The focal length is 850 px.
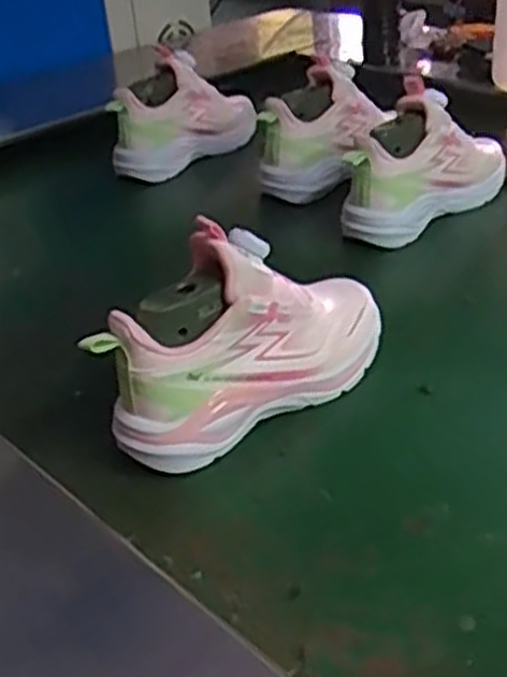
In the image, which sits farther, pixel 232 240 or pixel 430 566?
pixel 232 240

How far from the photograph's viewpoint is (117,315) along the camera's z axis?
51.4 centimetres

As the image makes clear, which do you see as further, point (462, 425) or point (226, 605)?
point (462, 425)

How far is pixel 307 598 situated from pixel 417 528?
0.08 m

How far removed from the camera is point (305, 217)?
36.23 inches

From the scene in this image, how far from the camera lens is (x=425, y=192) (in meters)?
0.81

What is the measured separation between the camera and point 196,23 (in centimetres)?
153.4

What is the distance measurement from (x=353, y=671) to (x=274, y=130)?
61.2 cm

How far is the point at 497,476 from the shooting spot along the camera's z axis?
1.752 ft

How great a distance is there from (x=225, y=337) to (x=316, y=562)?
15.1cm

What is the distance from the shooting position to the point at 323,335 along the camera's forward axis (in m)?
0.60

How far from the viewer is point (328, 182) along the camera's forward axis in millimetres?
925

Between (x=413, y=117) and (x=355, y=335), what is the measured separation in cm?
28.5

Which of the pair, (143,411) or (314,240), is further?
(314,240)

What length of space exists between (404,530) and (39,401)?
0.29 meters

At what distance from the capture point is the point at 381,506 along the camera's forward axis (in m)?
0.52

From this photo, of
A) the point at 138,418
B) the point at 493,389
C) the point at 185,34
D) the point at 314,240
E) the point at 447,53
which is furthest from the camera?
the point at 185,34

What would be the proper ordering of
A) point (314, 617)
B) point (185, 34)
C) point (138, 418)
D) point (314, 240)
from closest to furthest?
point (314, 617), point (138, 418), point (314, 240), point (185, 34)

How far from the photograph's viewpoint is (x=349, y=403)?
2.014 feet

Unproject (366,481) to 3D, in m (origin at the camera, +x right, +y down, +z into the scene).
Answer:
(0.072, 0.091, 0.535)

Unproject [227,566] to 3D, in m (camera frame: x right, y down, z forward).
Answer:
(-0.015, 0.132, 0.489)

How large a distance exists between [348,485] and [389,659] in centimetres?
13.2

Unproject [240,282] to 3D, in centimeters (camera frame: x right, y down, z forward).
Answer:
(-0.8, -3.5, 54.2)
